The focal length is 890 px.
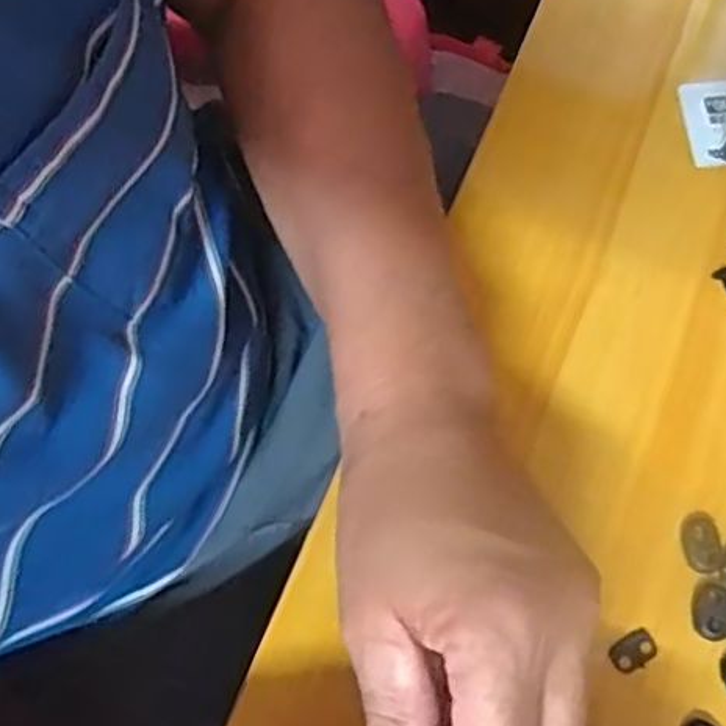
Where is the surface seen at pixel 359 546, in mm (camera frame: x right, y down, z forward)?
(-1, 56, 274)

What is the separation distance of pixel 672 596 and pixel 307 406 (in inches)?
7.95

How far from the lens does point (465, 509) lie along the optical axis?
0.871 feet

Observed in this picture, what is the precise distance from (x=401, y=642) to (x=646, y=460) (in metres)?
0.16

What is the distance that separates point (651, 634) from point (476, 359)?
140mm

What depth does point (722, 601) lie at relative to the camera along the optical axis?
35.0cm

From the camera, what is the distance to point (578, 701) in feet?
0.84

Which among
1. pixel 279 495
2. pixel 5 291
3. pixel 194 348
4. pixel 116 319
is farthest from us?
pixel 279 495

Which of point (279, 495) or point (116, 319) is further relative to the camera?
point (279, 495)

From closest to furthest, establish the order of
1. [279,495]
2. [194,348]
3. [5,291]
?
[5,291], [194,348], [279,495]

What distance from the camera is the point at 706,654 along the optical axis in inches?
13.58

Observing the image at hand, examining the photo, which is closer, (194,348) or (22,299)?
(22,299)

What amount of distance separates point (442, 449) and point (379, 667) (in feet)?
0.22

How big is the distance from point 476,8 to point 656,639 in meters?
0.58

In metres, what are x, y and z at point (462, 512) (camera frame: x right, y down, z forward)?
(0.030, 0.045, 0.264)

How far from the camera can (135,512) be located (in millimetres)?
357

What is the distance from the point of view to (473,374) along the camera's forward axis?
0.30 metres

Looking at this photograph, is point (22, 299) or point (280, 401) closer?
point (22, 299)

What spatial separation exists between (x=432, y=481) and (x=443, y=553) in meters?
0.03

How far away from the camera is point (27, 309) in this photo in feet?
0.90

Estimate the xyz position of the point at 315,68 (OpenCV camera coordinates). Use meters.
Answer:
(-0.018, -0.112, 0.337)

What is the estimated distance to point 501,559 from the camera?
0.827 ft

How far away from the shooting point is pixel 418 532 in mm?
260
